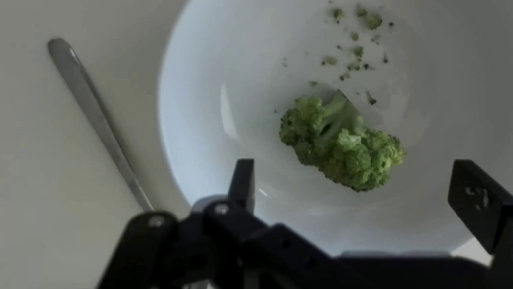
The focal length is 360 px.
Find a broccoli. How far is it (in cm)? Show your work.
Position in the image: (360, 156)
Endpoints: (318, 169), (361, 116)
Apparent size = √((361 − 318)² + (169 − 116)²) = 68 px
Actual size ≈ 3.7 cm
Distance from the camera = focal length × actual size / apparent size = 360 × 3.7 / 68 = 19.6 cm
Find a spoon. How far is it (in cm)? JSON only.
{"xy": [94, 112], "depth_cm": 22.0}
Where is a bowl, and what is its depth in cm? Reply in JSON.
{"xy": [498, 77], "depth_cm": 17.9}
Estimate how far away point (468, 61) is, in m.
0.186
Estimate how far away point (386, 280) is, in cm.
8.6
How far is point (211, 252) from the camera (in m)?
0.114
